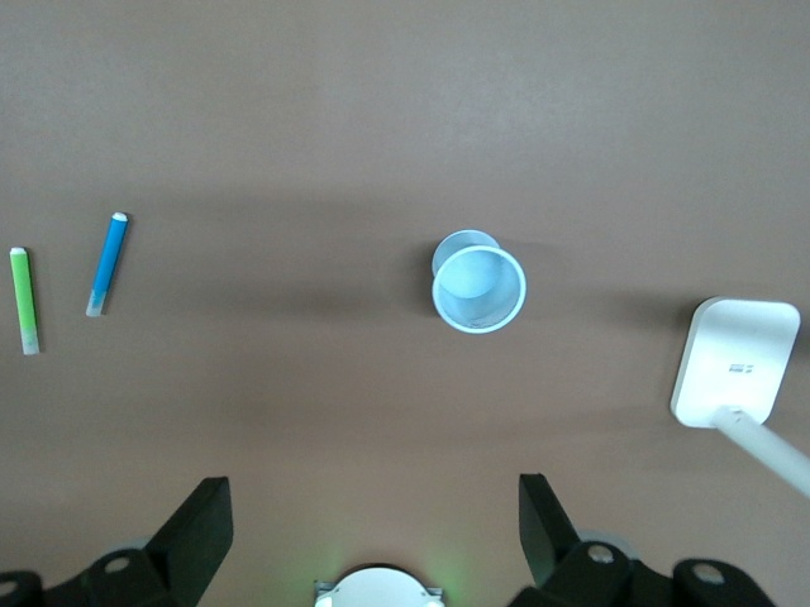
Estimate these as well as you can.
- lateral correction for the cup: Right: 0.097 metres.
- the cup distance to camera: 0.566 metres.
